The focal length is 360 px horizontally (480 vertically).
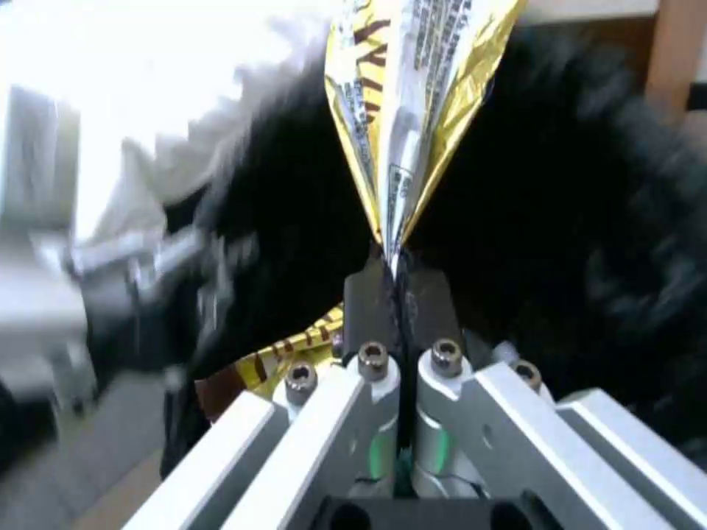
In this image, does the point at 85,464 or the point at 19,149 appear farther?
the point at 85,464

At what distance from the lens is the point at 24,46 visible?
0.410 metres

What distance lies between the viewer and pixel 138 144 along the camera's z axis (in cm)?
47.1

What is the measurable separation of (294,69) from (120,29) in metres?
0.250

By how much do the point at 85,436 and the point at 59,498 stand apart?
10.0 centimetres

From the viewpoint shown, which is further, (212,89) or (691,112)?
(691,112)

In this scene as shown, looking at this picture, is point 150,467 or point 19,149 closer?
point 19,149

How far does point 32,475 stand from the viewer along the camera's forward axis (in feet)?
1.856

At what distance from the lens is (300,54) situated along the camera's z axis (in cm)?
60.8

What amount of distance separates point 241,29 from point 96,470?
24.36 inches

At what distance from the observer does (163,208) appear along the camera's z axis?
525 millimetres

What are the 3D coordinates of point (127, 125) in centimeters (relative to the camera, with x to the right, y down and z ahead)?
(-29.2, -13.6, 46.0)

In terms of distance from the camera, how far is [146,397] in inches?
24.99

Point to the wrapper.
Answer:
(412, 110)

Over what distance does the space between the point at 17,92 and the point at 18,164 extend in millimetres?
60

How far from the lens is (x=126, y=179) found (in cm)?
46.7

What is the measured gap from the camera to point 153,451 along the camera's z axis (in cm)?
68.4

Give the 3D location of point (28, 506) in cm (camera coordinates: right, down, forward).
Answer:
(-52.6, 29.3, 57.9)
